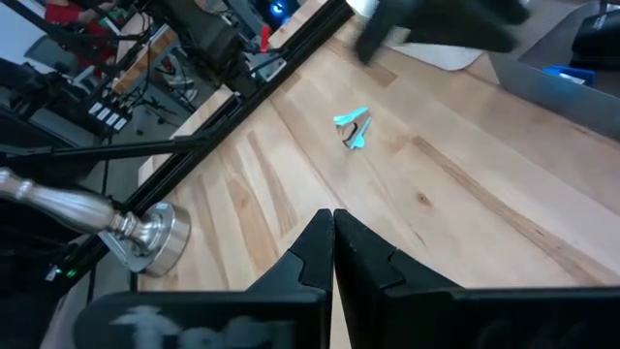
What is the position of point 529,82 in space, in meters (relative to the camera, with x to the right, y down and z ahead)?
(0.203, -0.084, 0.287)

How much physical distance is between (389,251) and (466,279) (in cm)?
23.5

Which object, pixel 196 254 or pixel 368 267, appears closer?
pixel 368 267

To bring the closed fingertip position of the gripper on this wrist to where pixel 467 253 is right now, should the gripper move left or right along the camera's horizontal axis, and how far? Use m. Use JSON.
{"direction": "right", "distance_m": 0.128}

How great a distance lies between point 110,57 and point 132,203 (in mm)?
1258

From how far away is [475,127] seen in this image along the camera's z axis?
0.328 metres

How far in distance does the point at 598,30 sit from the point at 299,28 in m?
0.462

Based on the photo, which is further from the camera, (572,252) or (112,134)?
(112,134)

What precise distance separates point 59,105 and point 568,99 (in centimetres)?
186.4

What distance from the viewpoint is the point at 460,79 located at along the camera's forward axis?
36.6 cm

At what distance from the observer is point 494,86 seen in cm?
33.8

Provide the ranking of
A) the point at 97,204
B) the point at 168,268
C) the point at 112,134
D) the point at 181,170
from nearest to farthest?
1. the point at 97,204
2. the point at 168,268
3. the point at 181,170
4. the point at 112,134

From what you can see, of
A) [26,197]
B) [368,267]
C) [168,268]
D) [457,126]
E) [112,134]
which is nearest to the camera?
[368,267]

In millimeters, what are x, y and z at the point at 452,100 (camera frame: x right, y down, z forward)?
(165, -84, 359)

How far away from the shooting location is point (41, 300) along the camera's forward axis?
0.665 m

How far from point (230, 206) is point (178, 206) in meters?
0.150

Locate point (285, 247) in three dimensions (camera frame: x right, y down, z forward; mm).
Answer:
(-29, 92, 395)

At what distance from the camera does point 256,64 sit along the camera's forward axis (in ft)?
1.924

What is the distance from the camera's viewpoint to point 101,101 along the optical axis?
1.528m

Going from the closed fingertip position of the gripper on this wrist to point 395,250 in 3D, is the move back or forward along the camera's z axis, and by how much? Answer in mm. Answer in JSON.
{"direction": "back", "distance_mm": 34}

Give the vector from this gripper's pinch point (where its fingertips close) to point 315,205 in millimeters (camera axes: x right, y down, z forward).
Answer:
(-2, 21, 292)

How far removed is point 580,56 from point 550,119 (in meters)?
0.060

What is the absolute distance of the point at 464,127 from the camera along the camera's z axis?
0.334m

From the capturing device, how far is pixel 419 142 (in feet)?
1.170

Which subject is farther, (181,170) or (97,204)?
(181,170)

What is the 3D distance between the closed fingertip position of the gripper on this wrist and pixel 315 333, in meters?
0.074

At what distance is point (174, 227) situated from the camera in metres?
0.513
